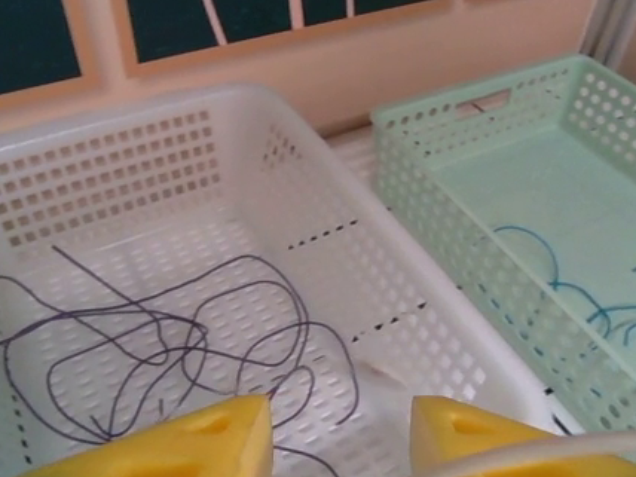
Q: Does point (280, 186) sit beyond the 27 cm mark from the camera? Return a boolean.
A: True
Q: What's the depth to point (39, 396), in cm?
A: 38
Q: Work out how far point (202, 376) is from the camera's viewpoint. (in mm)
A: 394
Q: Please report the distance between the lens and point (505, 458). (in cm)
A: 7
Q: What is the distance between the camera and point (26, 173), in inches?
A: 16
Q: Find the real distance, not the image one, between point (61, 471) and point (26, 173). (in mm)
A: 389
